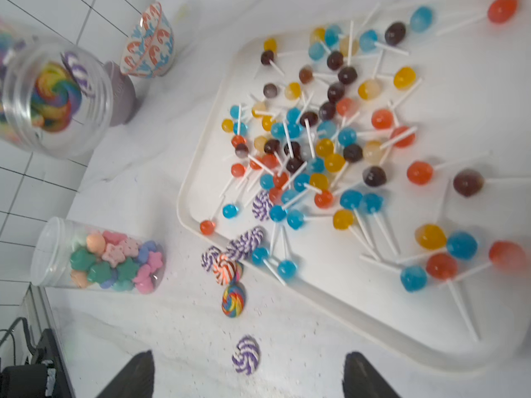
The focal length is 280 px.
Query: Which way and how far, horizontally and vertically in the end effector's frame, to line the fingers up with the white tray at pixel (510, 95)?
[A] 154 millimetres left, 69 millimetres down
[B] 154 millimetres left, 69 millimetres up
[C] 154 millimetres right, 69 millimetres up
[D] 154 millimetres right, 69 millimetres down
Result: [C]
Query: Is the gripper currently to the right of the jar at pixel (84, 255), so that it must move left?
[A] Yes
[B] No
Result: [A]
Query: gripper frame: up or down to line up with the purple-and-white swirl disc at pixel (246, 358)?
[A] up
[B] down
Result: [B]
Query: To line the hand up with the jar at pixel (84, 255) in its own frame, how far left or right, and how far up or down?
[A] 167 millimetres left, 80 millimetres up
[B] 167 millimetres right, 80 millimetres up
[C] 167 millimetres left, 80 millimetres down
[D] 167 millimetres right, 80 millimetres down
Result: [C]
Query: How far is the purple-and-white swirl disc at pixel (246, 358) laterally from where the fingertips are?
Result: 2 millimetres left
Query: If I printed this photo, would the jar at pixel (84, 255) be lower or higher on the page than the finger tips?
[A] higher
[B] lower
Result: [A]
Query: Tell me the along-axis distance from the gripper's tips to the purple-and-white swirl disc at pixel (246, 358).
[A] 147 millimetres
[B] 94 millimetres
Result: [B]
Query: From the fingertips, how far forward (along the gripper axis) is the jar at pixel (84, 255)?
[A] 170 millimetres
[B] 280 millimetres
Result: [A]
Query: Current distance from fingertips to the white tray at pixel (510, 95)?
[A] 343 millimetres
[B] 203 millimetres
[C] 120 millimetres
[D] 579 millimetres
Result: [B]
